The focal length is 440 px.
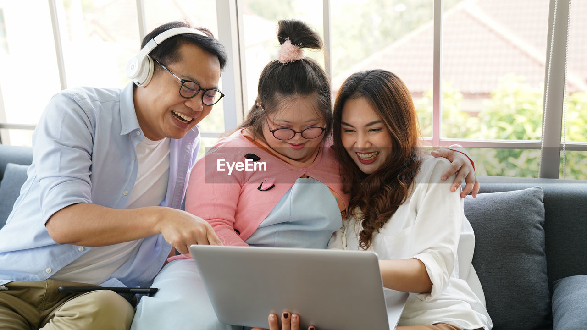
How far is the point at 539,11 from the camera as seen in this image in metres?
2.08

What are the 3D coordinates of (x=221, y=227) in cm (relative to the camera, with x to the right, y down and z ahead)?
(-23, 20, 140)

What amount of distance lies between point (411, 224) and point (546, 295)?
0.61 metres

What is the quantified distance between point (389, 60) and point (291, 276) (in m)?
1.74

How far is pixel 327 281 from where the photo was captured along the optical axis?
0.99 m

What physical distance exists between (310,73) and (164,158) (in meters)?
0.62

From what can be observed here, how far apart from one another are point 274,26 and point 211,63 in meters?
0.32

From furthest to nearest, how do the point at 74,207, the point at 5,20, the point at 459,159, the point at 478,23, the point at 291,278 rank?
the point at 5,20, the point at 478,23, the point at 459,159, the point at 74,207, the point at 291,278

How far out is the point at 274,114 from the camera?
1.50 metres

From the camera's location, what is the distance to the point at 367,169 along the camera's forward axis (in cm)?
152

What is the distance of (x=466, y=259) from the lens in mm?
1497

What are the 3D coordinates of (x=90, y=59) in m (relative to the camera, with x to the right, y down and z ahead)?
(-1.43, -0.74, 3.10)

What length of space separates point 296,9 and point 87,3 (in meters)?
1.58

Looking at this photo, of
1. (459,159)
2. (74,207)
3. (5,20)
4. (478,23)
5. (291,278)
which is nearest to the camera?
(291,278)

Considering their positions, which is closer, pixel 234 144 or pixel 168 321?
pixel 168 321

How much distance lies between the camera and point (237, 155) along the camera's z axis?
5.06ft

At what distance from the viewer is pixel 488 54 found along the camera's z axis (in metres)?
2.22

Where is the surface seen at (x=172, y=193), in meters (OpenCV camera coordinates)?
(-0.44, 0.10, 1.62)

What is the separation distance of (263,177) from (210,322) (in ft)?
1.68

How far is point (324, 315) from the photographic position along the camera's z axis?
1.07 metres

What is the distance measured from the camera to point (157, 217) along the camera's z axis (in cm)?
120

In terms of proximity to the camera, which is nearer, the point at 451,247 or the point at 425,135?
the point at 451,247

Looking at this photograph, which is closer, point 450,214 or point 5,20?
point 450,214
